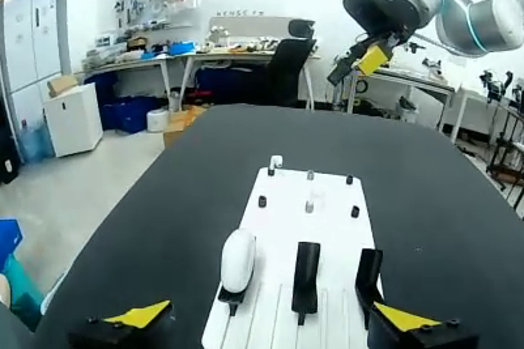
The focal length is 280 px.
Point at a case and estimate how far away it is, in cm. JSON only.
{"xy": [237, 263], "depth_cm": 21.6}
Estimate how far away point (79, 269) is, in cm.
25.7
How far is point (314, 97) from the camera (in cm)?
295.6
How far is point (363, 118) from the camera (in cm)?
72.6
